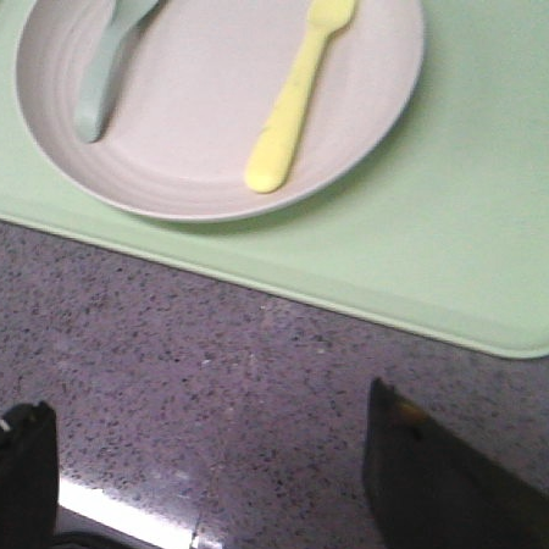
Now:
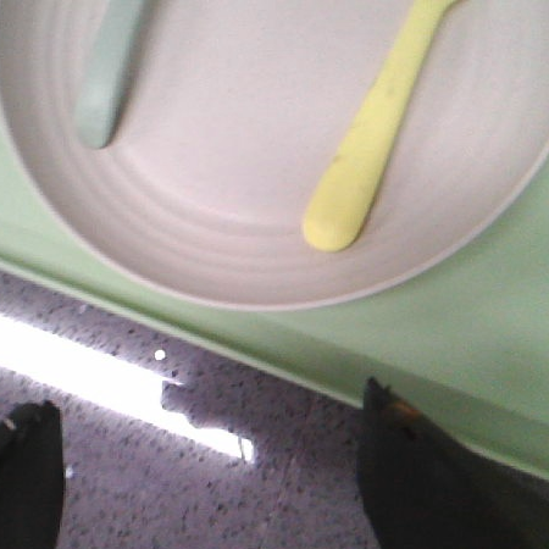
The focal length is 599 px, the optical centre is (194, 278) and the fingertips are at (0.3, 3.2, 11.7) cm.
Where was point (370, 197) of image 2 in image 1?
[290, 153]
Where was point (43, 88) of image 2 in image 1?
[52, 104]
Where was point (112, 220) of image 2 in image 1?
[104, 182]
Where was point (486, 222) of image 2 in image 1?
[365, 149]
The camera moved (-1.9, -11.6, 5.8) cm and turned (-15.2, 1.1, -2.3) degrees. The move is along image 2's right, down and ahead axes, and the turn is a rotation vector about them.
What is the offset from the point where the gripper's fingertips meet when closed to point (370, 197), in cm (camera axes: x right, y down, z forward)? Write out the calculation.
Match in image 1: (290, 153)
Lens distortion: small
With the camera's turn undone = (290, 153) rotated by (15.2, -1.1, 2.3) degrees = (296, -22)
Parallax in y = -22 - 197 = -219 px
Pixels from centre = -22 - 278 = -300 px
Depth = (focal length × move down - pixels from centre × move ahead) / parallax = (599 × (-11.6) - (-300) × 5.8) / (-219) = (-6948.4 - (-1740)) / (-219) = -5208.4 / (-219) = 23.8 cm
Right of the camera = (x - centre x) × depth / focal length = (370 - 194) × 23.8 / 599 = 7.0 cm
Down from the camera = (y - centre y) × depth / focal length = (197 - 278) × 23.8 / 599 = -3.2 cm
From the fingertips = (right, down, depth) - fingertips = (7.0, -3.2, 23.8) - (0.3, 3.2, 11.7) = (6.7, -6.4, 12.1) cm
Would the fingertips close on that exact spot? no
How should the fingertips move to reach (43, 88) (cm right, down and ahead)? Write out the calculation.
Match in image 1: (52, 104)
Lens distortion: small
With the camera's turn undone = (52, 104) rotated by (15.2, -1.1, 2.3) degrees = (32, -96)
Parallax in y = -96 - 88 = -184 px
Pixels from centre = -96 - 278 = -374 px
Depth = (focal length × move down - pixels from centre × move ahead) / parallax = (599 × (-11.6) - (-374) × 5.8) / (-184) = (-6948.4 - (-2169.2)) / (-184) = -4779.2 / (-184) = 26.0 cm
Right of the camera = (x - centre x) × depth / focal length = (43 - 194) × 26.0 / 599 = -6.6 cm
Down from the camera = (y - centre y) × depth / focal length = (88 - 278) × 26.0 / 599 = -8.2 cm
From the fingertips = (right, down, depth) - fingertips = (-6.6, -8.2, 26.0) - (0.3, 3.2, 11.7) = (-6.9, -11.4, 14.3) cm
Would the fingertips close on that exact spot? no
